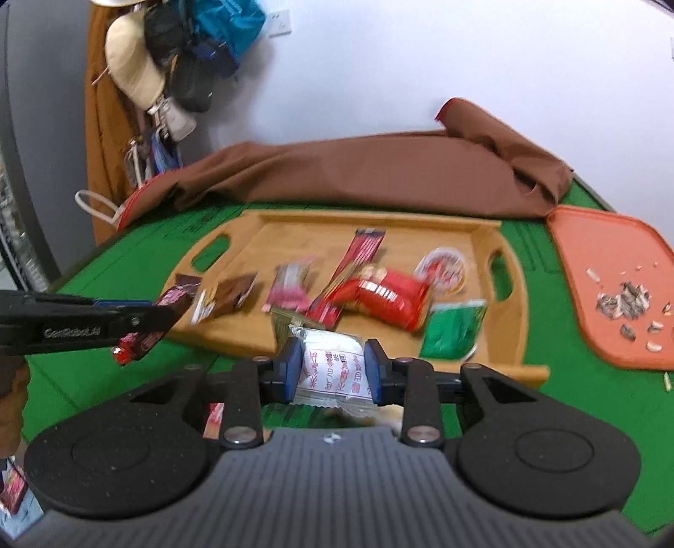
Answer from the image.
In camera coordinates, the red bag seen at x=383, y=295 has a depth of 25.6 cm.
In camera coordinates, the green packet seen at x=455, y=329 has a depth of 22.2 cm.
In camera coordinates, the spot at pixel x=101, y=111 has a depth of 73.2 cm.
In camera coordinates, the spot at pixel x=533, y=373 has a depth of 18.2 cm.
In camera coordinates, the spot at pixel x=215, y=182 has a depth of 55.1 cm.
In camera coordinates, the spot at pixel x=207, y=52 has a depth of 67.3 cm.
